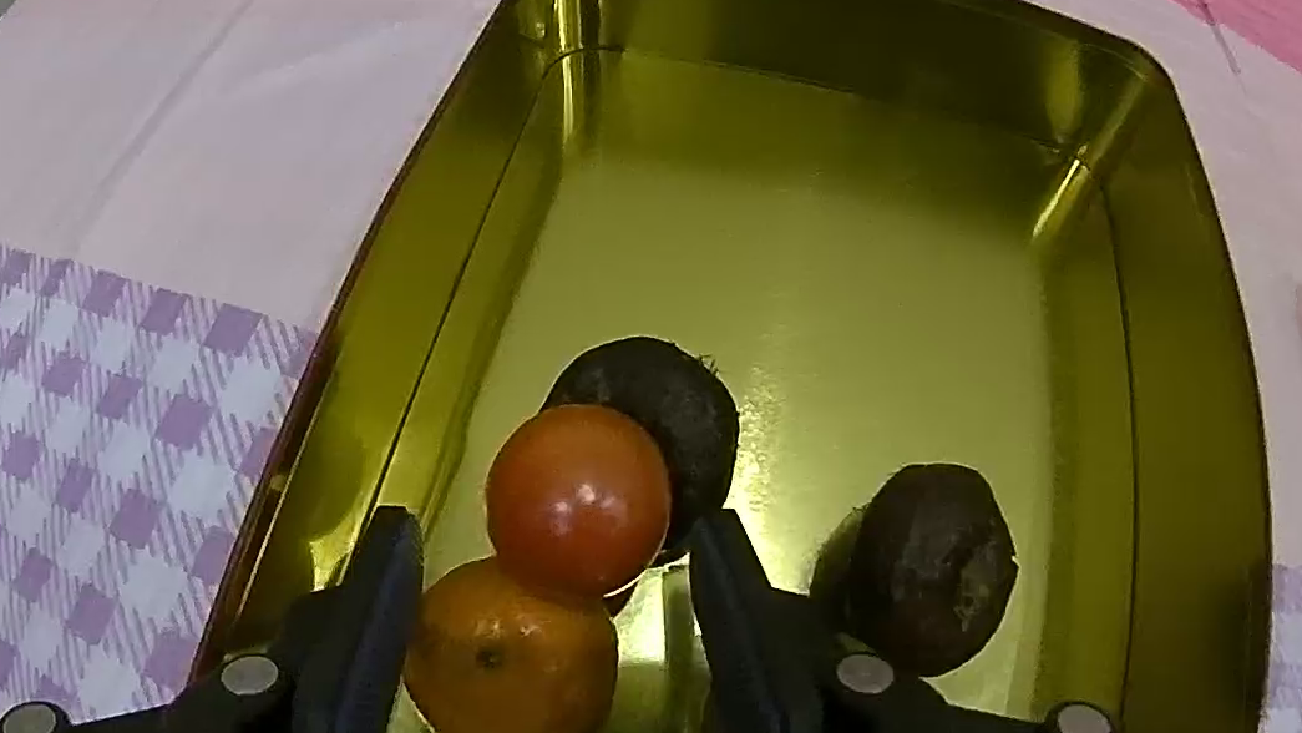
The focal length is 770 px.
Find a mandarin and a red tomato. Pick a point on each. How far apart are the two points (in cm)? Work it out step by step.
Mandarin: at (511, 665), depth ≈ 11.7 cm
Red tomato: at (579, 499), depth ≈ 11.1 cm
Offset in the image plane ≈ 3.1 cm
Depth offset = 11.7 − 11.1 = 0.6 cm
Straight-line distance = √(offset in the image plane² + depth offset²) = √(3.1² + 0.6²) = 3.2 cm
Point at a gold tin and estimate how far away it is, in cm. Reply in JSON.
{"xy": [1171, 185], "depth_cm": 14.4}
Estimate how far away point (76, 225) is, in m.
0.21
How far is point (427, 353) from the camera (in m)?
0.17
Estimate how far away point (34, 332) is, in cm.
19.2
